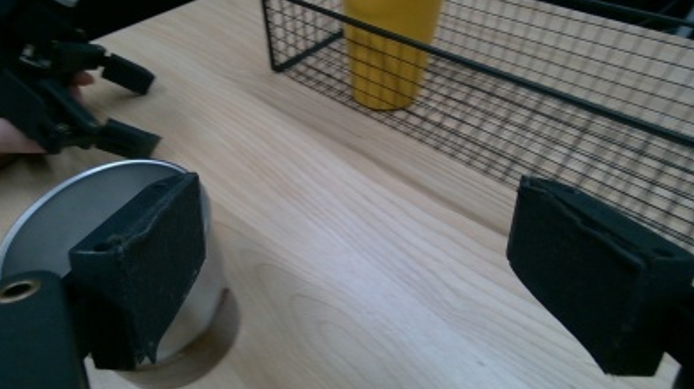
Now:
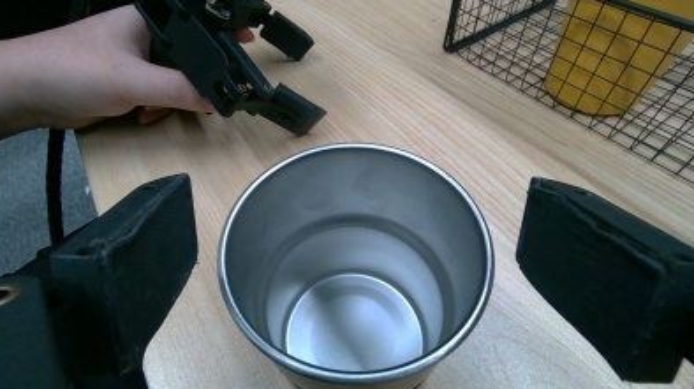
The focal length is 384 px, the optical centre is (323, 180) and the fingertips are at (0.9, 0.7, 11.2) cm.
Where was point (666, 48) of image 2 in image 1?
[416, 63]
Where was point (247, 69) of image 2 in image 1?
[71, 109]
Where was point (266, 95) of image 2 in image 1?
[94, 130]
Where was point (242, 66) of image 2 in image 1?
[65, 107]
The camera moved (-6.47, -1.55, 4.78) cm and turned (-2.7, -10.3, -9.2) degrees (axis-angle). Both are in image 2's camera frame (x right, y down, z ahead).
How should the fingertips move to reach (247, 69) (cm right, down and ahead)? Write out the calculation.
In image 1: (71, 109)
Lens distortion: small
Corrected for the turn = (71, 109) rotated by (2.7, 10.3, 9.2) degrees = (172, 66)
Shift in x = 172 - 247 = -75 px
Pixels from centre = 172 - 323 = -151 px
Depth = (focal length * move right - pixels from centre * move ahead) / shift = (384 * (-6.47) - (-151) * 4.78) / (-75) = (-2484.48 - (-721.78)) / (-75) = -1762.7 / (-75) = 23.5 cm
Right of the camera = (x - centre x) * depth / focal length = (247 - 323) * 23.5 / 384 = -4.7 cm
Down from the camera = (y - centre y) * depth / focal length = (69 - 180) * 23.5 / 384 = -6.8 cm
From the fingertips = (right, down, depth) - fingertips = (-4.7, -6.8, 23.5) - (0.9, 0.7, 11.2) = (-5.6, -7.5, 12.3) cm
Between the fingers? no
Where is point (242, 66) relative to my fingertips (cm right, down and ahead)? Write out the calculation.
In image 1: (65, 107)
Lens distortion: small
Corrected for the turn = (65, 107) rotated by (2.7, 10.3, 9.2) degrees = (167, 64)
Shift in x = 167 - 242 = -75 px
Pixels from centre = 167 - 323 = -156 px
Depth = (focal length * move right - pixels from centre * move ahead) / shift = (384 * (-6.47) - (-156) * 4.78) / (-75) = (-2484.48 - (-745.68)) / (-75) = -1738.8 / (-75) = 23.2 cm
Right of the camera = (x - centre x) * depth / focal length = (242 - 323) * 23.2 / 384 = -4.9 cm
Down from the camera = (y - centre y) * depth / focal length = (66 - 180) * 23.2 / 384 = -6.9 cm
From the fingertips = (right, down, depth) - fingertips = (-4.9, -6.9, 23.2) - (0.9, 0.7, 11.2) = (-5.8, -7.6, 12.0) cm
Between the fingers? no
